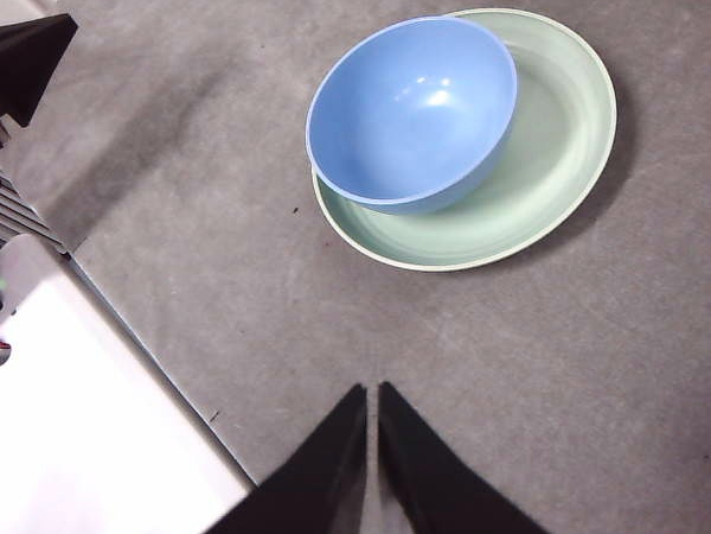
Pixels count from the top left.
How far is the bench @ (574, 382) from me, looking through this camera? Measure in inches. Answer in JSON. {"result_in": 11.4}
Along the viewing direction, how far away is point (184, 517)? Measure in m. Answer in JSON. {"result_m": 0.338}
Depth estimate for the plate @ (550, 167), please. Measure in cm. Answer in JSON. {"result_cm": 34.0}
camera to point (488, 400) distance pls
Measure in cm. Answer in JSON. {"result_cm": 30.2}
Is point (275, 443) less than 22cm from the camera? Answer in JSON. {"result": false}
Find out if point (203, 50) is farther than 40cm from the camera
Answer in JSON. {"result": true}
